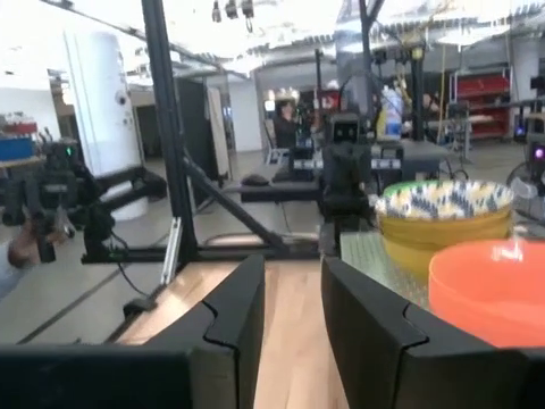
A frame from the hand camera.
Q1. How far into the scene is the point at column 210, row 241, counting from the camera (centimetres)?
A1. 95.8 cm

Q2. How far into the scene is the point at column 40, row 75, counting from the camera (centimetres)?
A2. 498.1 cm

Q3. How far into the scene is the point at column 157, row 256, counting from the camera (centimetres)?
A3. 86.6 cm

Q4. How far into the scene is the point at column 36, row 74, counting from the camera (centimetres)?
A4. 494.1 cm

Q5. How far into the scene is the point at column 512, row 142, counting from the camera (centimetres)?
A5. 539.7 cm

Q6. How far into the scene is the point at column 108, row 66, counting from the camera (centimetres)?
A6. 380.1 cm

